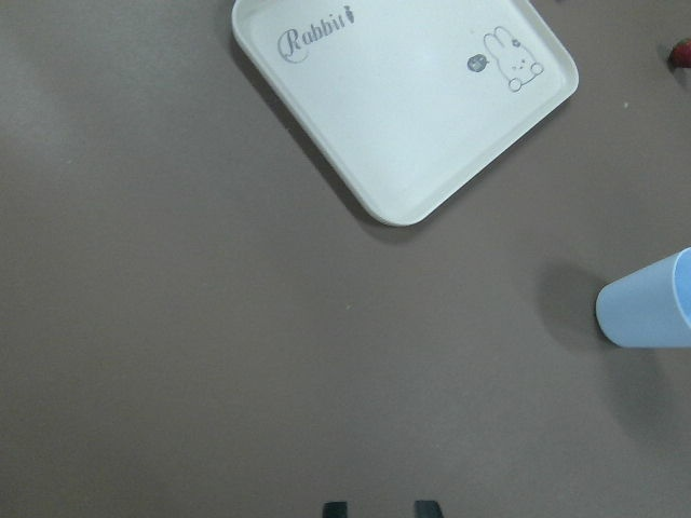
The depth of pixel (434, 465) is 0.347 m.
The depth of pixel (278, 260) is 0.346 m.
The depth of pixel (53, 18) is 0.333 m.
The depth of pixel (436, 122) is 0.435 m.
